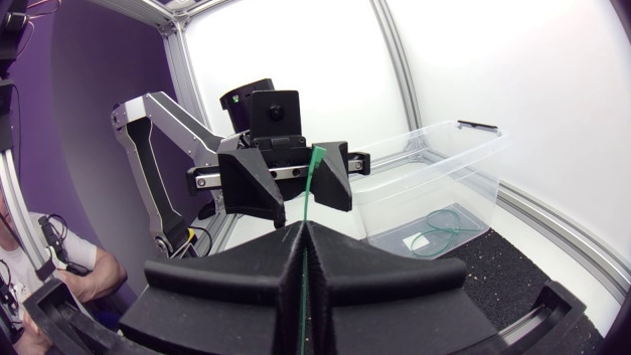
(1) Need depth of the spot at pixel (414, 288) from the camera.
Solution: Approx. 38 millimetres.
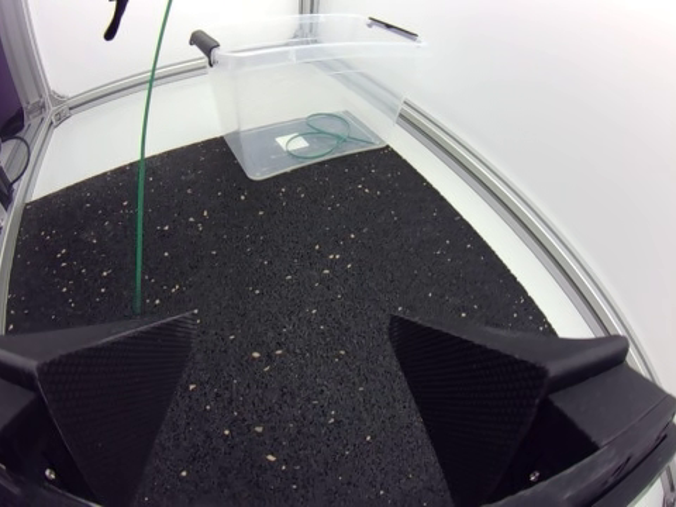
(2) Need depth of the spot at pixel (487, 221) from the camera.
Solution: Approx. 424 millimetres.
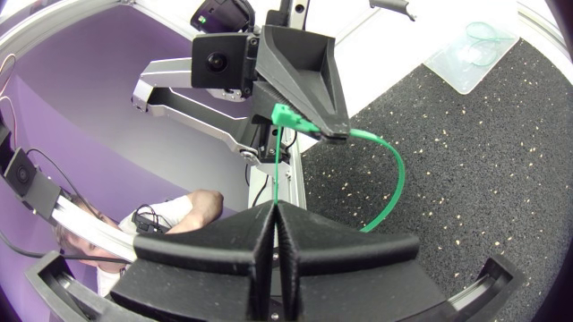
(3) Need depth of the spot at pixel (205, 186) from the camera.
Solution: Approx. 1456 millimetres.
